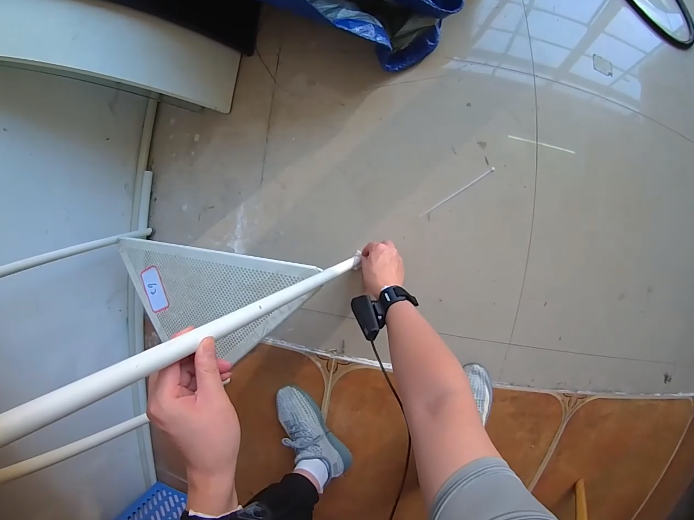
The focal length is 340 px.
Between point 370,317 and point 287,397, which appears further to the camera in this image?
point 287,397

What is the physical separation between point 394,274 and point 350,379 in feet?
0.937

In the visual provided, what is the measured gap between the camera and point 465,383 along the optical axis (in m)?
0.346

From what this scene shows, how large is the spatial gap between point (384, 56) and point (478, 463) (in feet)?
2.237

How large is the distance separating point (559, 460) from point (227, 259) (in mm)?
924

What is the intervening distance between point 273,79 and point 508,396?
91.0 cm

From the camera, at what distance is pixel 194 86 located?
62.0 cm

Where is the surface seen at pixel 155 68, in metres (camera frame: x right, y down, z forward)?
(-0.372, -0.399, 0.524)

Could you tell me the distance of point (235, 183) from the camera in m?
0.748

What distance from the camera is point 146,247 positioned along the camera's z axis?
2.076 ft

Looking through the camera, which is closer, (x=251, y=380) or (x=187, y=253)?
(x=187, y=253)

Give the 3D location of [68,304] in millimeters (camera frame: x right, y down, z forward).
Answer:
(-723, 115, 658)

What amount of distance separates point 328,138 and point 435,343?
1.591 ft

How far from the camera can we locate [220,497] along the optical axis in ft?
0.753

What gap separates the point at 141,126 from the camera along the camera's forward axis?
2.461 feet

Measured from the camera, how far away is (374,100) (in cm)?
66.8

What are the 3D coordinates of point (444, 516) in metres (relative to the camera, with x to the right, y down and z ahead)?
(0.091, 0.212, 0.215)

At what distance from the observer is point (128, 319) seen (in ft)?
2.645

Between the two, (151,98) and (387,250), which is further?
(151,98)

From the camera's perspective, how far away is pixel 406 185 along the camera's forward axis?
678 millimetres

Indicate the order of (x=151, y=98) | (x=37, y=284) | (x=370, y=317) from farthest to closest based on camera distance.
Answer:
1. (x=151, y=98)
2. (x=37, y=284)
3. (x=370, y=317)

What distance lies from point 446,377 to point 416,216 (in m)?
0.388

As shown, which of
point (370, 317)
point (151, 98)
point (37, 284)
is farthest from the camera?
point (151, 98)
